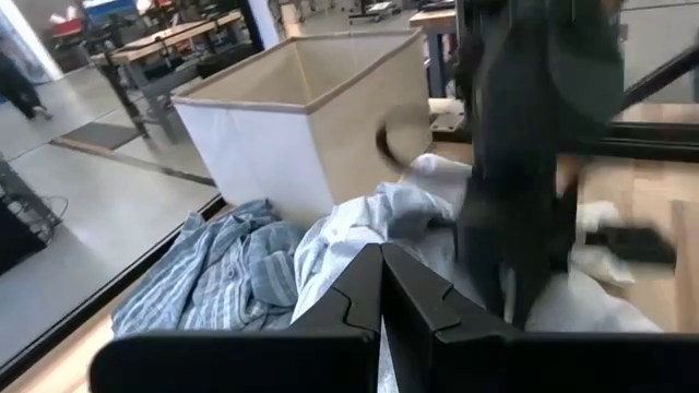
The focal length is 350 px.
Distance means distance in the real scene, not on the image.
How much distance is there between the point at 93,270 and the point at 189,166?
108.2 centimetres

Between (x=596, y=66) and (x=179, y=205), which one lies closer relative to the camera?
(x=596, y=66)

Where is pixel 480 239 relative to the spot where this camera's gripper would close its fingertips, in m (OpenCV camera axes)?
(0.063, 0.004, 0.093)

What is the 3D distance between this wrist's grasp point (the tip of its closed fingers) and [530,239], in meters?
0.12

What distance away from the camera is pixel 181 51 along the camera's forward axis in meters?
3.44

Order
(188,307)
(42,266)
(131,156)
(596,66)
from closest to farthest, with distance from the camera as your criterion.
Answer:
(596,66)
(188,307)
(42,266)
(131,156)

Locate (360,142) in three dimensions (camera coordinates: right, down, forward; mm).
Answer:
(12, -75, 464)

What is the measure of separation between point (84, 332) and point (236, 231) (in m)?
0.25

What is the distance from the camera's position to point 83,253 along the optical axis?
2.12 metres

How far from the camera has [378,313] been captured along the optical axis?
2.51 inches

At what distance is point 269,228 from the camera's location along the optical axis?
1.522 feet

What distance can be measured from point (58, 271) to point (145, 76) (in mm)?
1973

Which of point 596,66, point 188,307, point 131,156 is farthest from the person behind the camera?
point 131,156

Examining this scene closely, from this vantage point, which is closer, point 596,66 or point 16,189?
point 596,66

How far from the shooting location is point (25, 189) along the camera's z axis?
7.375ft

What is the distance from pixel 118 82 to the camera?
325.4 centimetres

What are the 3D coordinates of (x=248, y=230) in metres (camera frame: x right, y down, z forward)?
(-0.140, 0.042, 0.477)

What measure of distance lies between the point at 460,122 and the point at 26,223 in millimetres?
2764

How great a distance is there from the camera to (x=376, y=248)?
0.326 feet

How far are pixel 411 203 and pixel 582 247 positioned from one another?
0.12 metres

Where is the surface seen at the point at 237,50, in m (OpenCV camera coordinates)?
(-1.111, -1.444, 3.412)

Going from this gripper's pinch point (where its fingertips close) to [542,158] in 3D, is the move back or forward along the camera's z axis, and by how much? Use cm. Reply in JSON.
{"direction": "forward", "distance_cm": 7.1}

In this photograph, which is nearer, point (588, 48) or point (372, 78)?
point (588, 48)

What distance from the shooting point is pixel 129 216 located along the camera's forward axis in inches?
93.28

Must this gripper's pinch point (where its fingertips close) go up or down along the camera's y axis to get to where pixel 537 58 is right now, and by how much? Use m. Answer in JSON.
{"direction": "up", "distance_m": 0.085}

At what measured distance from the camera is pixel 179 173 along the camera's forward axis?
2.75 metres

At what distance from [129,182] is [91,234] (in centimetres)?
61.6
